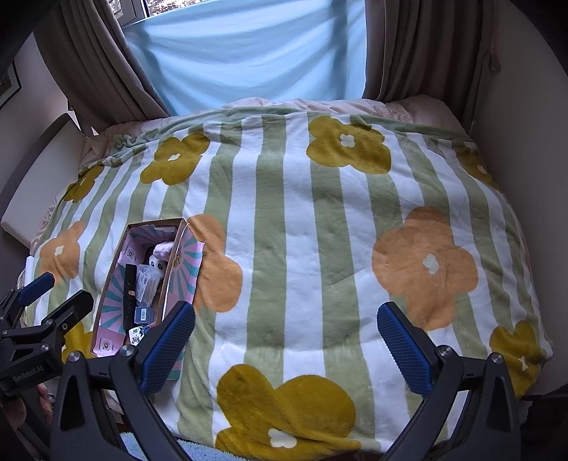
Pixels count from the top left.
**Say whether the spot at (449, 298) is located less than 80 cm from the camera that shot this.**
yes

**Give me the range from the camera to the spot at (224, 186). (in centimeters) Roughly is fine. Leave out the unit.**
56

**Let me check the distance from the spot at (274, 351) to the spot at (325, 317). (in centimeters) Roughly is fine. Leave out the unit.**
12

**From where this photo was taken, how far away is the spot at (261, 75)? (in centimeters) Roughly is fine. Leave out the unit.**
82

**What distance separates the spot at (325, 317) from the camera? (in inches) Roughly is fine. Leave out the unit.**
15

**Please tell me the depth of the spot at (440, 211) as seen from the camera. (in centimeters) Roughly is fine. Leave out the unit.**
43

